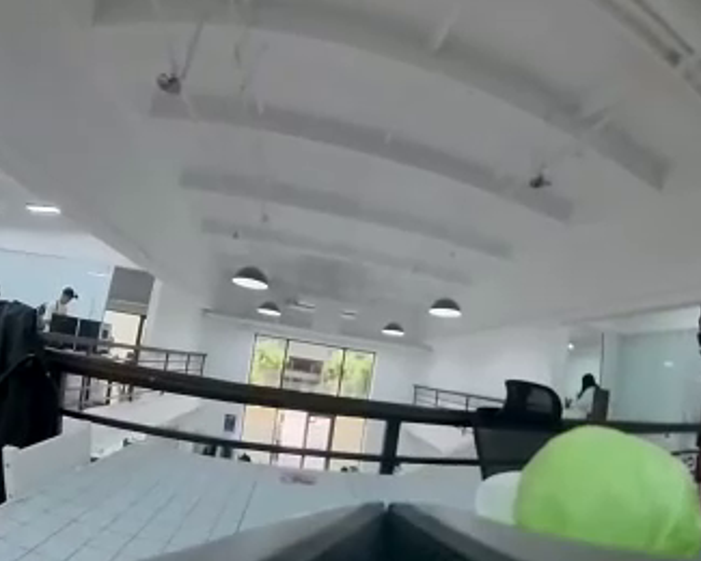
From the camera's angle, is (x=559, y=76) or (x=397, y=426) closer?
(x=397, y=426)

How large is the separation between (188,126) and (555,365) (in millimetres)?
5937

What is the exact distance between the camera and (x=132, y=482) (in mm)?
652

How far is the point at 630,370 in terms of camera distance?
4175mm

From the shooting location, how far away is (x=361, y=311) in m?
6.844

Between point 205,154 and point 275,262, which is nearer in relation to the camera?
point 205,154

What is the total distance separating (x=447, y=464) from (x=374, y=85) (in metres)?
3.184

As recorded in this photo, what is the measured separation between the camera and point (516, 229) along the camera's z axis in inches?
182.37

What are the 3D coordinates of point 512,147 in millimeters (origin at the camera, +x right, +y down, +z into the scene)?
(1714, -1500, 3288)

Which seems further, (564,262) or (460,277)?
(460,277)

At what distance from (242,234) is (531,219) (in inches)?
181.60

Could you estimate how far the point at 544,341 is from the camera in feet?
15.216

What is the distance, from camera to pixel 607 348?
451.3 centimetres

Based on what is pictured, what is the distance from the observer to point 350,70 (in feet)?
9.293

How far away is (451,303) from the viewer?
492.4 cm

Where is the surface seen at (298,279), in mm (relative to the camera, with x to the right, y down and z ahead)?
(-1074, -34, 6803)

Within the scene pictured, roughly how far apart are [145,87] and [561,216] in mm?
5184

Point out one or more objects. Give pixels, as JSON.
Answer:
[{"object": "vegetable", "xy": [607, 495]}]
